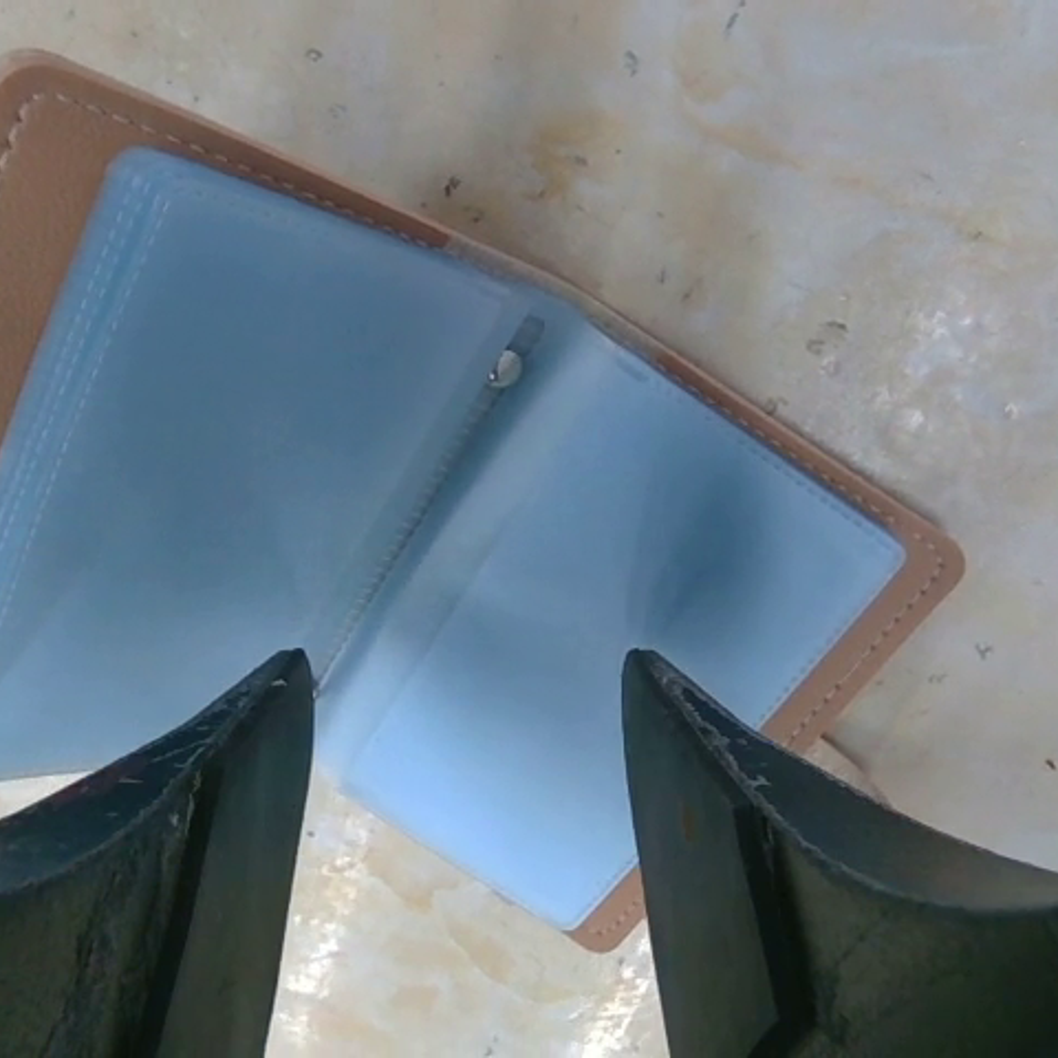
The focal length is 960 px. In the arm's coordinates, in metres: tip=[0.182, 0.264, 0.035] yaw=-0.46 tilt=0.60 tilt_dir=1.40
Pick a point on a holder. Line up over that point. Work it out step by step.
Holder: at (219, 463)
Going straight down, the gripper lands at: (483, 634)
Error right in the image ≈ -0.028 m
Error up in the image ≈ 0.035 m
Image right, in the arm's axes = (cos(yaw), sin(yaw)) = (cos(-0.46), sin(-0.46)) = (0.896, -0.444)
Image up, in the arm's axes = (-sin(yaw), cos(yaw)) = (0.444, 0.896)
Move = error right × image right + error up × image up = -0.028 × (0.896, -0.444) + 0.035 × (0.444, 0.896) = (-0.010, 0.044) m
Goal = tip + move = (0.182, 0.264) + (-0.010, 0.044) = (0.172, 0.308) m
Length of the move = √((-0.010)² + 0.044²) = 0.045 m
Lined up already (within 0.02 m)? 0.045 ≥ 0.02, so no
